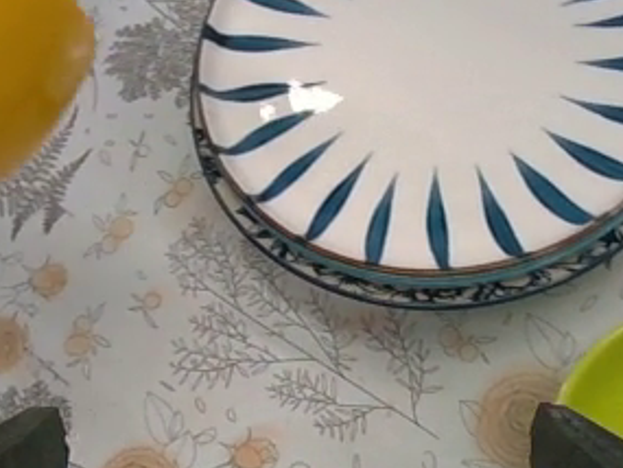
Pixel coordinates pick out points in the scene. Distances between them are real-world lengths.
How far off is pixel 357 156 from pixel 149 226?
12.4cm

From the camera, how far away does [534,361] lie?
0.35m

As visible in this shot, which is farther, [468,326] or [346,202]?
[468,326]

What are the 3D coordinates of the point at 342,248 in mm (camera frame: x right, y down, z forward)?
(11, 6, 326)

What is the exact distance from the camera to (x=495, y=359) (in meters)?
0.35

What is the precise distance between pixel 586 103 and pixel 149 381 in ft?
0.72

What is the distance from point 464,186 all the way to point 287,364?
4.39 inches

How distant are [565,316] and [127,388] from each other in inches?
7.73

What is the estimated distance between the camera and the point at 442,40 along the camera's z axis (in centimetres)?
36.1

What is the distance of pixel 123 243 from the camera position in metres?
0.42

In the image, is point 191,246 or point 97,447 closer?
point 97,447

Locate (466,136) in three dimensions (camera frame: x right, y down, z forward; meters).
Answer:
(0.060, -0.037, 0.339)

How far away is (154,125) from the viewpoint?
0.44 m

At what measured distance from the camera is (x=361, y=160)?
34.4 cm

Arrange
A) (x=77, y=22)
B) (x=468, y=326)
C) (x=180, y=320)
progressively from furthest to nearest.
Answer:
(x=180, y=320) → (x=468, y=326) → (x=77, y=22)

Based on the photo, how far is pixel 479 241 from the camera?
0.32 m

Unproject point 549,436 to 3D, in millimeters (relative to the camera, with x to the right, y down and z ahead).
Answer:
(38, 32, 134)

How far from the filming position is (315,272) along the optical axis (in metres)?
0.34

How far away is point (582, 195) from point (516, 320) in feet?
0.22

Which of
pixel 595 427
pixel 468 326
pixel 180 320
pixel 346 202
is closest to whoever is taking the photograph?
pixel 595 427

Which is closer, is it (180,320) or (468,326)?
(468,326)

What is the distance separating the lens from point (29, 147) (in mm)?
215

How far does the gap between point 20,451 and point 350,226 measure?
0.22 metres
